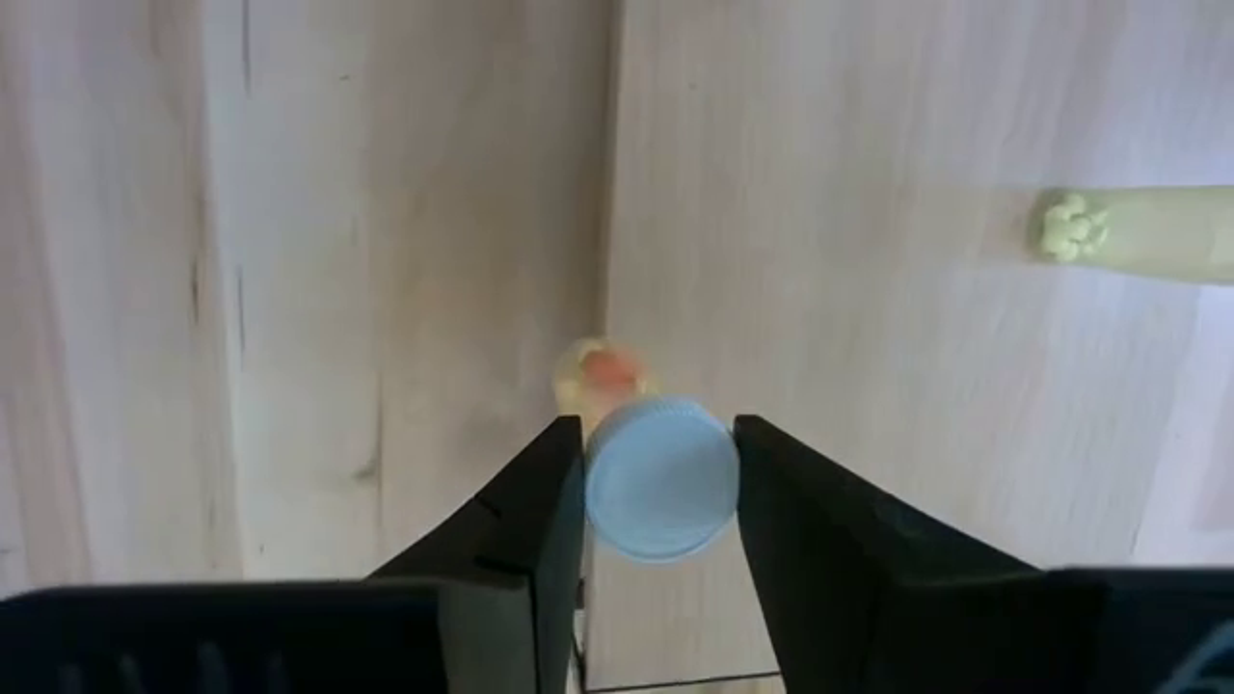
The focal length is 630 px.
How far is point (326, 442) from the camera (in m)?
0.20
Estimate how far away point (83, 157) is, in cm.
17.3
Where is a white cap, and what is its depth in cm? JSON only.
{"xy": [662, 452], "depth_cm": 9.7}
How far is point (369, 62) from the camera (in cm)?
18.1
